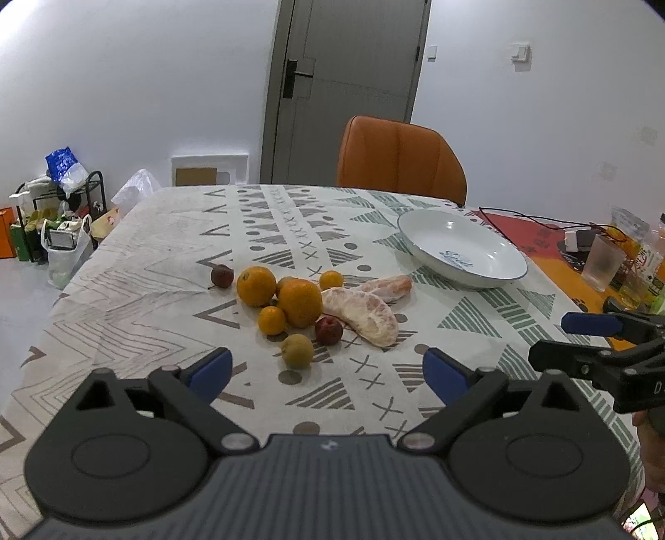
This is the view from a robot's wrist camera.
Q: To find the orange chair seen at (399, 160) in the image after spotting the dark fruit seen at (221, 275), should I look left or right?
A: right
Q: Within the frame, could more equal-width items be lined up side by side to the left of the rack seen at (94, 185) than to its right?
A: no
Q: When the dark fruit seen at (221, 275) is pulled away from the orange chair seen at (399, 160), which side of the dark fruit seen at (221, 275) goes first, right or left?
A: left
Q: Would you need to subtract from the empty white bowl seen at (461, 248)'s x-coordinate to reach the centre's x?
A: yes
